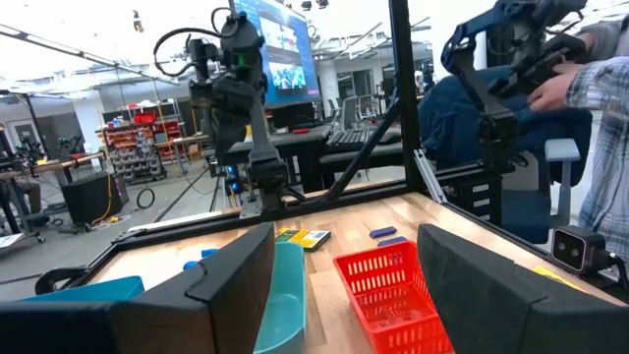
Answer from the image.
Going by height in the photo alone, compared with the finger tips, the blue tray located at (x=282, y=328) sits lower.
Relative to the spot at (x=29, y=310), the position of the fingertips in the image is higher.
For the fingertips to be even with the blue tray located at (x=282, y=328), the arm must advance 19cm.
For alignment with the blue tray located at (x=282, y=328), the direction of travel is left.
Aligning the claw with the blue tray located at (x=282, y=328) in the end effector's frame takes 5cm to the left and 23cm down.
